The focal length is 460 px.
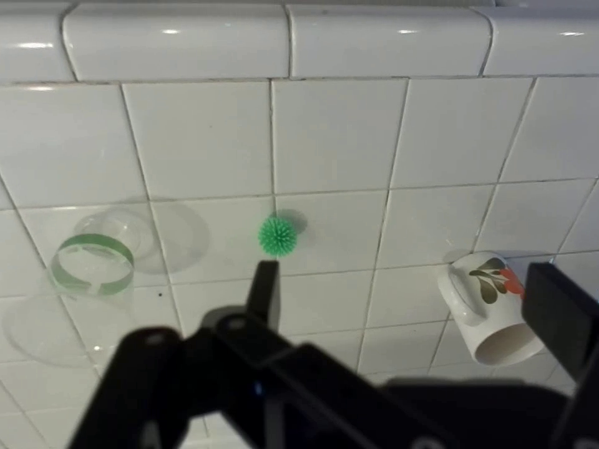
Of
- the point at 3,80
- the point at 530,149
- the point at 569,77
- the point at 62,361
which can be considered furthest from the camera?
the point at 62,361

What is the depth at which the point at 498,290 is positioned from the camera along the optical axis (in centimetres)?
46.7

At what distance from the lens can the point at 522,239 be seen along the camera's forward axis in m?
0.508

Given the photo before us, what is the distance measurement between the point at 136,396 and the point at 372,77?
325 millimetres

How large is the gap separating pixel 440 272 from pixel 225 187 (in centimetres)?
27.2

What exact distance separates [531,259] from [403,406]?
20.68 inches

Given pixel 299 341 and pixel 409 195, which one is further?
pixel 299 341

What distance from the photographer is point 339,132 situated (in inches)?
15.39

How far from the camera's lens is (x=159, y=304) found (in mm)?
507

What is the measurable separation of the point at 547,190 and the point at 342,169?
0.727ft

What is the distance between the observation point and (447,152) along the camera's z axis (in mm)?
416

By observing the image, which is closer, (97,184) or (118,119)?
(118,119)

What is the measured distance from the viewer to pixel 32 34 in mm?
316

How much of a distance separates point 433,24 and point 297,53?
0.106 m

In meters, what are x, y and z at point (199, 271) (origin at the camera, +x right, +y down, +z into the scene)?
(-0.104, 0.049, 0.481)

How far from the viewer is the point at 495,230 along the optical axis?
49.2cm

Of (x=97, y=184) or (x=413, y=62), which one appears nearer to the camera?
(x=413, y=62)

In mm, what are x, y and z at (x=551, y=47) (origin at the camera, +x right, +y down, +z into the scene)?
(203, -143, 360)

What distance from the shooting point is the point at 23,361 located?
545 millimetres

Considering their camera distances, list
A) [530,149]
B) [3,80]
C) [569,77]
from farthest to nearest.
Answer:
[530,149] > [569,77] > [3,80]

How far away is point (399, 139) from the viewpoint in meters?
0.402

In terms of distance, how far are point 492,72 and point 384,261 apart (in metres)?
0.223

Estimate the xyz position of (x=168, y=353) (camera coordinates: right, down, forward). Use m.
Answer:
(-0.029, 0.029, 0.104)
